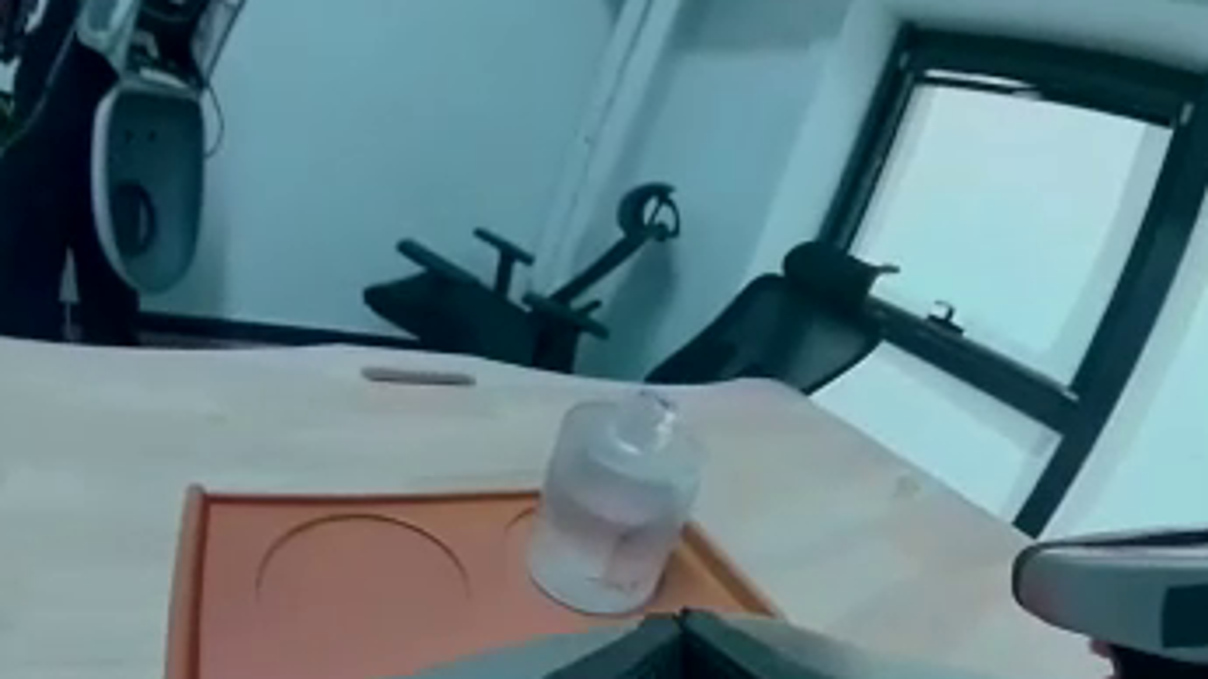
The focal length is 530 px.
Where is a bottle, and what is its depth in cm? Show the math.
Pixel: (625, 456)
Edges: (544, 481), (685, 522)
Span in the image = sqrt((685 - 544)^2 + (522 - 481)^2) = 147 px
True span: about 5.9 cm
Depth = focal length * true span / span in the image = 530 * 5.9 / 147 = 21.3 cm
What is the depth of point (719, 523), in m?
0.443
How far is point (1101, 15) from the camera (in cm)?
87.7
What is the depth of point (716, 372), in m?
1.250
